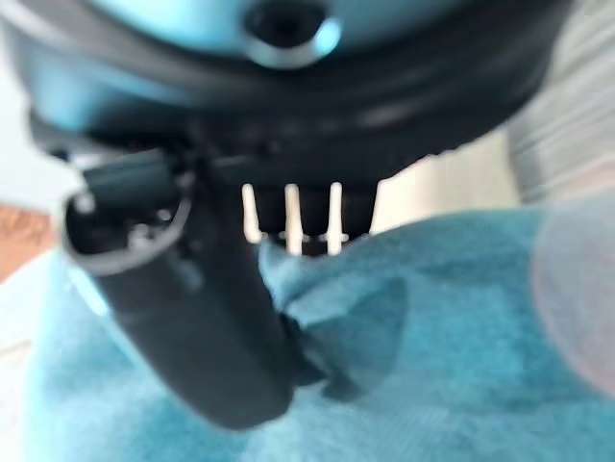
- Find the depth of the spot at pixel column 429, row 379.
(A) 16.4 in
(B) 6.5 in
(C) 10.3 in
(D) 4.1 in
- D
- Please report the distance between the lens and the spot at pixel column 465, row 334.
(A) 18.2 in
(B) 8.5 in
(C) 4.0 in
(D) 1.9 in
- C
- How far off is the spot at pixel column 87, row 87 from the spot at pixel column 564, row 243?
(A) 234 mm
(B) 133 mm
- B
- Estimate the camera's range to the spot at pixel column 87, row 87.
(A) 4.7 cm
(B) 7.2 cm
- A
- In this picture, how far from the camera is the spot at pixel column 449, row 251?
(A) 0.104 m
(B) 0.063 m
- A
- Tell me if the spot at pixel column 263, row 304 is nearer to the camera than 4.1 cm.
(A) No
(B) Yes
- A
